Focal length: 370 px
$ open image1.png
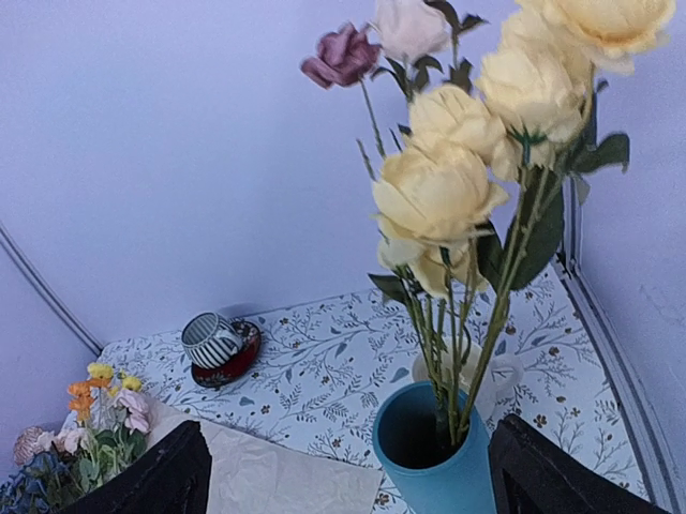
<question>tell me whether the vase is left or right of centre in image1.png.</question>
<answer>right</answer>
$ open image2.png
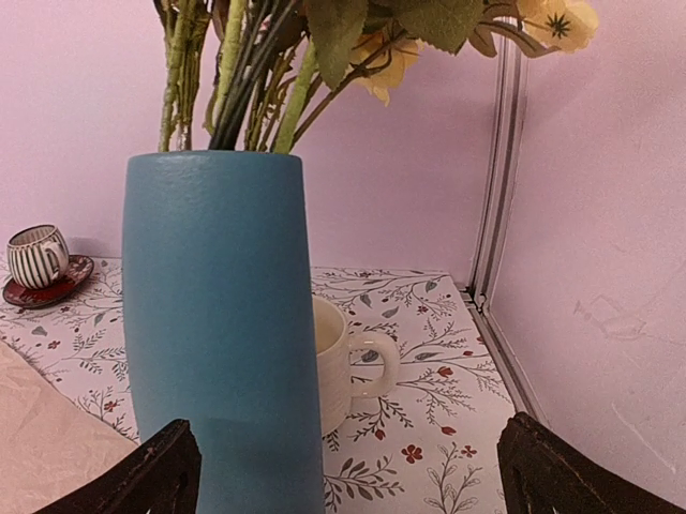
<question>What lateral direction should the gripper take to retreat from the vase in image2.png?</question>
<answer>right</answer>
